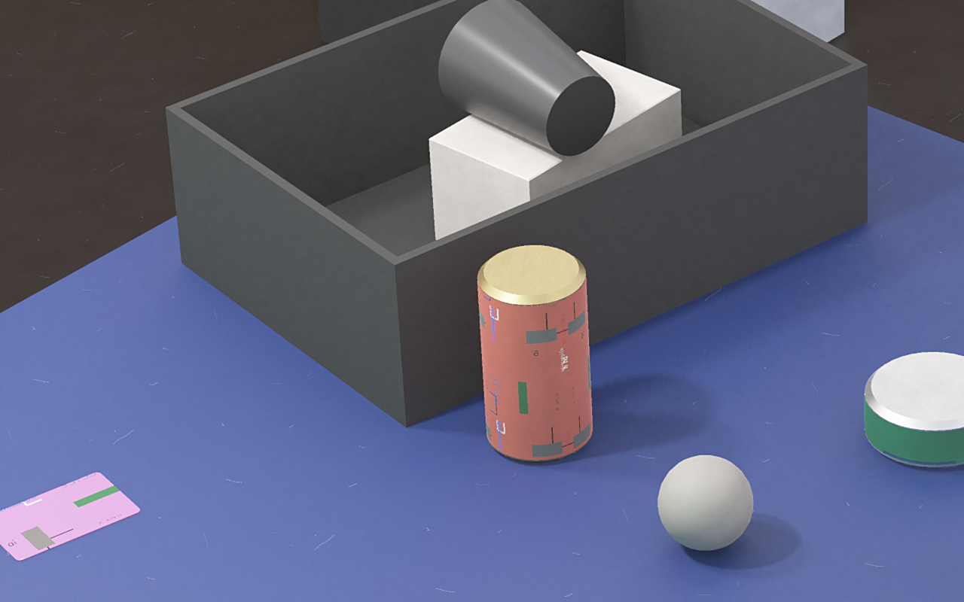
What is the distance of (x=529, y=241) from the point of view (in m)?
2.606

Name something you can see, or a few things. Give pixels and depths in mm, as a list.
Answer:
- cup (524, 79): 2698 mm
- can (535, 353): 2520 mm

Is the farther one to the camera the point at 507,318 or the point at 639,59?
the point at 639,59

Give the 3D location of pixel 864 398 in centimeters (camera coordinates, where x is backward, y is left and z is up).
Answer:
(-261.0, -24.0, -6.1)

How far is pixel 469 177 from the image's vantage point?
2.738 m

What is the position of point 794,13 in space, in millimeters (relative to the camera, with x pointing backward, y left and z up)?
(-4221, -316, 291)

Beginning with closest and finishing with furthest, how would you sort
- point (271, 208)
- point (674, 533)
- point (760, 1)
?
1. point (674, 533)
2. point (271, 208)
3. point (760, 1)

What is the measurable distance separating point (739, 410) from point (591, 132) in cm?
22.7

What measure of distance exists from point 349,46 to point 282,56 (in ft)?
5.053

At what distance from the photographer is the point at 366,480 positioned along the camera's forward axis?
2561mm

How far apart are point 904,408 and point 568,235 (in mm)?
246

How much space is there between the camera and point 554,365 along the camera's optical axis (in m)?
2.527

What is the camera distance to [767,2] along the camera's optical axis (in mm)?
4181

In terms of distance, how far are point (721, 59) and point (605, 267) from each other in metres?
0.257

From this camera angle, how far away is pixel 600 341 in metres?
2.682

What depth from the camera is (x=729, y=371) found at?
2.644 m

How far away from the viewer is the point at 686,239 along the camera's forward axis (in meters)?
2.691

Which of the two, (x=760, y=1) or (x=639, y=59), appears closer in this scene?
(x=639, y=59)
